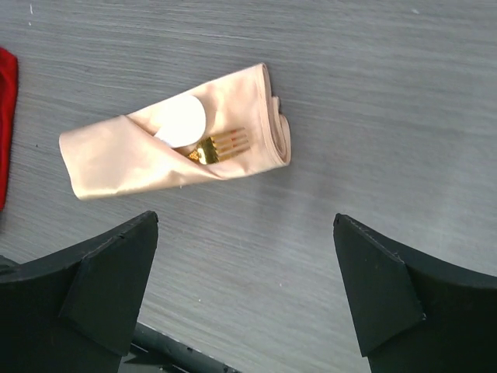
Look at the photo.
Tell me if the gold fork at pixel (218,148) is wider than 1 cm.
yes
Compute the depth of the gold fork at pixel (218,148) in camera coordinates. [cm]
29.3 cm
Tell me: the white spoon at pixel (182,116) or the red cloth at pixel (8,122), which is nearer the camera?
the white spoon
